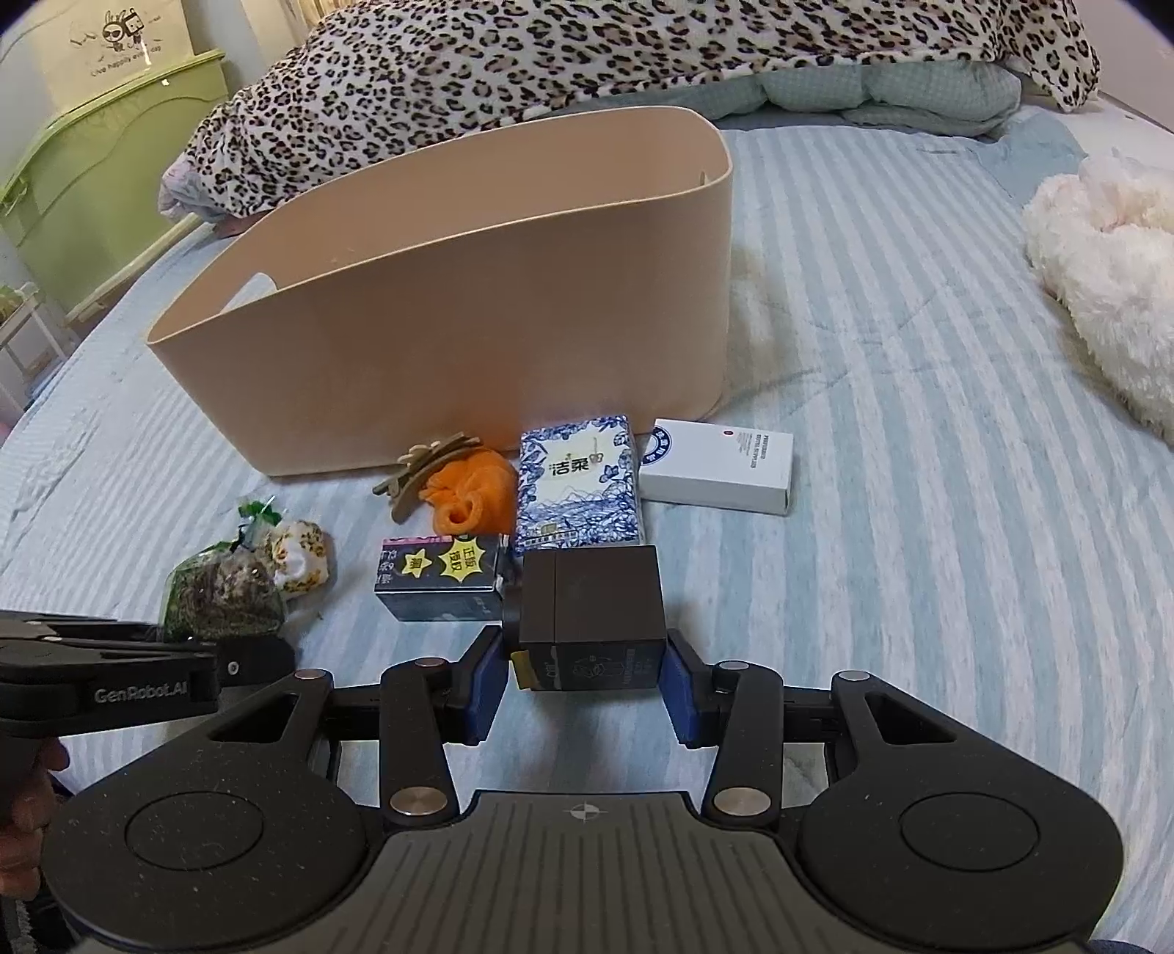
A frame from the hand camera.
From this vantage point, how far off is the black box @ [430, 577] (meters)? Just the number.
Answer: 0.192
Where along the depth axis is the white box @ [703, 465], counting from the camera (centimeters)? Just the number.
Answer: 20.7
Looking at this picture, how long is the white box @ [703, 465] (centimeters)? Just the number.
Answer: 5.9
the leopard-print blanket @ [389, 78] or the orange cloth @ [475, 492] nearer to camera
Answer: orange cloth
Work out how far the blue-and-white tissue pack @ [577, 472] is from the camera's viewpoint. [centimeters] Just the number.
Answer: 21.2
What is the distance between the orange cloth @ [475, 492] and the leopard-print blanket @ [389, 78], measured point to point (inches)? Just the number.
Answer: 28.0
